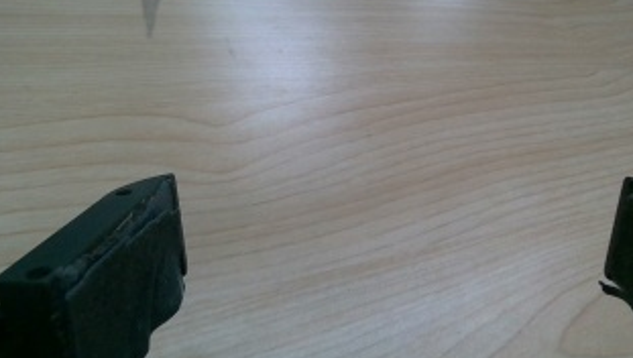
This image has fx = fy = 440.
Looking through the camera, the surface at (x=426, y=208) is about 16cm away.
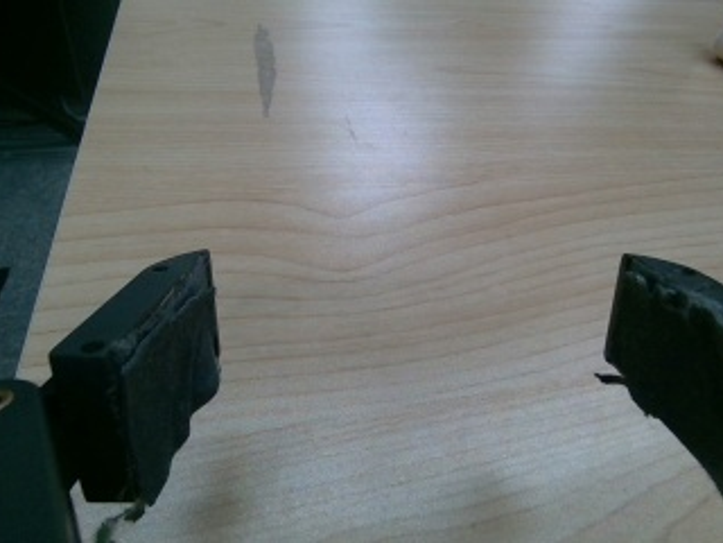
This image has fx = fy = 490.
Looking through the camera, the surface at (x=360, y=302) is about 15cm away.
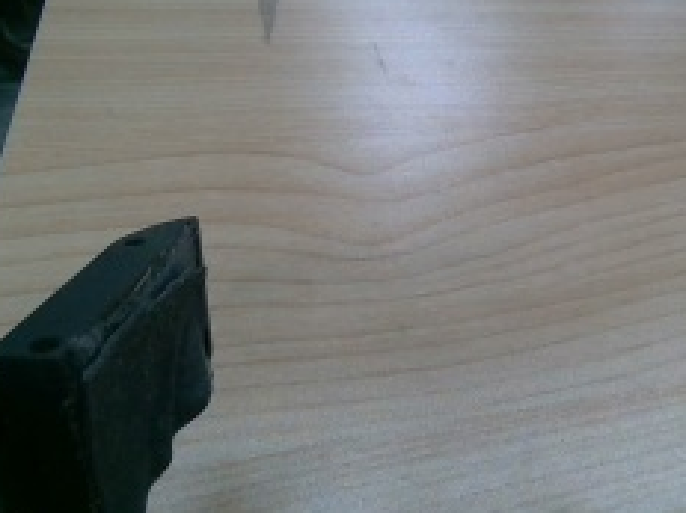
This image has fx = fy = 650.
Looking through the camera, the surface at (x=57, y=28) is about 21cm away.
